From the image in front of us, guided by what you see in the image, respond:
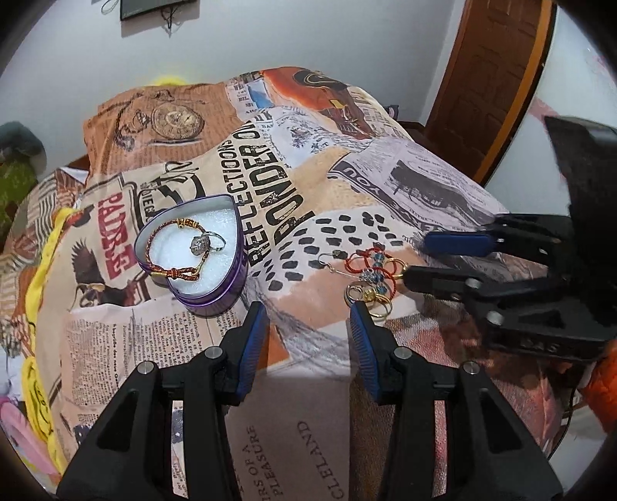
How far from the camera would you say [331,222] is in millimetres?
183

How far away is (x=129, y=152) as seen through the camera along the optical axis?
1.092 feet

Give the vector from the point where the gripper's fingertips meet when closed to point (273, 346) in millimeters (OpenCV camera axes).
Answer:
(-20, 21, -5)

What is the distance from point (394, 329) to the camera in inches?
5.12

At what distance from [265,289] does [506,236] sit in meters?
0.178

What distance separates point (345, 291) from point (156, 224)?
0.169 m

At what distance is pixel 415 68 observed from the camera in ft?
4.435

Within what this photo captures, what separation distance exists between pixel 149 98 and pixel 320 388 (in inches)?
24.53

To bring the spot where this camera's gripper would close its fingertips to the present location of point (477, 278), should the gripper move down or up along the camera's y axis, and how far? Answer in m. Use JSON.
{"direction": "up", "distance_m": 0.018}

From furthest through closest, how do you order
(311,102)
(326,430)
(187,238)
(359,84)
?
(359,84)
(311,102)
(187,238)
(326,430)

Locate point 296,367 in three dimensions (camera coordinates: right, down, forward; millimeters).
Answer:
(-7, 64, 117)

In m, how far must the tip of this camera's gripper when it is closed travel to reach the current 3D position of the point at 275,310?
0.022

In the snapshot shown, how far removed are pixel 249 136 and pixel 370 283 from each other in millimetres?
279

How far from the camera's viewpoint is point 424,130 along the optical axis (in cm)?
184.2

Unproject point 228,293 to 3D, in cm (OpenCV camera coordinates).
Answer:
(-6.0, 3.3, 16.9)

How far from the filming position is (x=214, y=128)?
45.7 centimetres

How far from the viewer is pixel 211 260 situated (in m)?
0.170

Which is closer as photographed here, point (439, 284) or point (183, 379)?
point (183, 379)

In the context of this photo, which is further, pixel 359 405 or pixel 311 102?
pixel 311 102

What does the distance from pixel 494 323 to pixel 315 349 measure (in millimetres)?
94

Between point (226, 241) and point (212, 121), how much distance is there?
0.437 m

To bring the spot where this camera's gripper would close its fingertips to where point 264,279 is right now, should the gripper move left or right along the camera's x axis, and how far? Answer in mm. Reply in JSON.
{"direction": "left", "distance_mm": 32}

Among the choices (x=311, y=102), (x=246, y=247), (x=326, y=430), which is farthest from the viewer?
(x=311, y=102)

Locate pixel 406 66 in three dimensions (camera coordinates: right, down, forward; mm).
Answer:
(761, -1418, 1325)

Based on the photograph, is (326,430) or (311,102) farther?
(311,102)

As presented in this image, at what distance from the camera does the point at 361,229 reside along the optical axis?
0.617 ft

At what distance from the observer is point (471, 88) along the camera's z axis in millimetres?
1202
